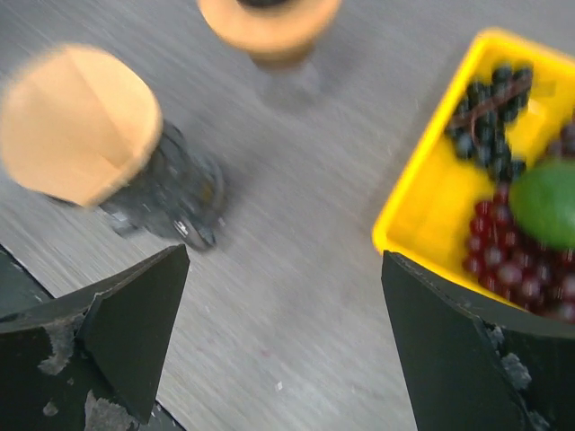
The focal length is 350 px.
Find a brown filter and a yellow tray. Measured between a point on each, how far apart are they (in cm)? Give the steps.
Brown filter: at (81, 117), depth: about 23.5 cm
Yellow tray: at (422, 224), depth: about 37.4 cm
Gap across the image: about 29.3 cm
Depth gap = 37.4 - 23.5 = 13.9 cm
Straight-line distance = sqrt(gap across the image^2 + depth gap^2) = sqrt(29.3^2 + 13.9^2) = 32.4 cm
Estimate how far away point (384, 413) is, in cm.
34.7
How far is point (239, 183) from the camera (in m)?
0.407
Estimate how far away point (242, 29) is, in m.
0.278
